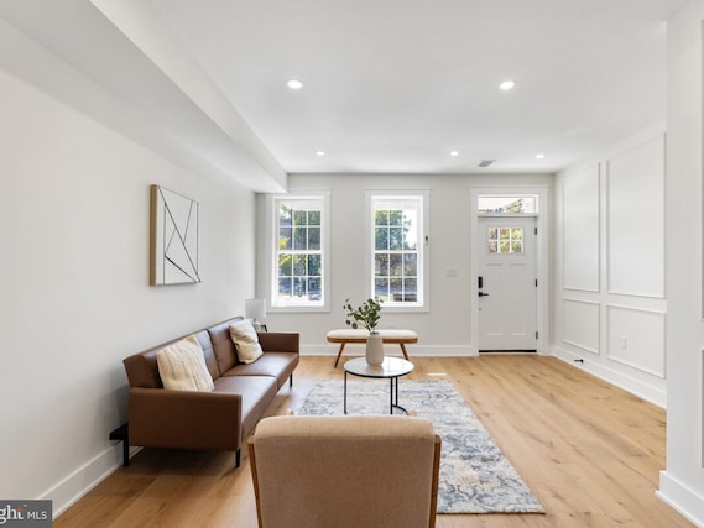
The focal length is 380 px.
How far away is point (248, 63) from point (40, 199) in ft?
4.77

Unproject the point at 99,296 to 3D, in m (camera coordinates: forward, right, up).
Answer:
(2.30, -1.50, -0.19)

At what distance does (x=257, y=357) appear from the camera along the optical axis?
378 cm

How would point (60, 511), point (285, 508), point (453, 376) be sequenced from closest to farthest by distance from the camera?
point (285, 508) → point (60, 511) → point (453, 376)

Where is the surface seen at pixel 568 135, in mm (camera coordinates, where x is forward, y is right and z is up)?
(3832, 2231, 1323)

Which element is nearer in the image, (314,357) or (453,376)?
(453,376)

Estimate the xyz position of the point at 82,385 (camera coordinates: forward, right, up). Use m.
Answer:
(2.17, -1.51, -0.68)

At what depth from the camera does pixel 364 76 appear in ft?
8.72

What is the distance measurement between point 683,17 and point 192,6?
100 inches

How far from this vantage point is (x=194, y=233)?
352cm

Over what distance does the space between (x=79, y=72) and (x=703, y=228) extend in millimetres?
3298

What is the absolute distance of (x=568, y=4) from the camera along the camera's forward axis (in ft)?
6.27

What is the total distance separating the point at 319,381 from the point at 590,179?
4.03 meters

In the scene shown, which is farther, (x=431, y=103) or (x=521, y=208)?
(x=521, y=208)

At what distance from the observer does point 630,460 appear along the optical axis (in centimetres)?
247

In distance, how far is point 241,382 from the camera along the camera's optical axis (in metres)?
2.97

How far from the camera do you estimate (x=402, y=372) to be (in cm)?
297

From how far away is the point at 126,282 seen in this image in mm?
2562

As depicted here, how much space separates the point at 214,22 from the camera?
82.5 inches

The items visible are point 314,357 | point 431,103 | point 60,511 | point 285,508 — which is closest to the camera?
point 285,508

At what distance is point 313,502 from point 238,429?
1243 millimetres

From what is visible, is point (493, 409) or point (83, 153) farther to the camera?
point (493, 409)

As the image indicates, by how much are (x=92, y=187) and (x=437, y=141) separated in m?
3.13
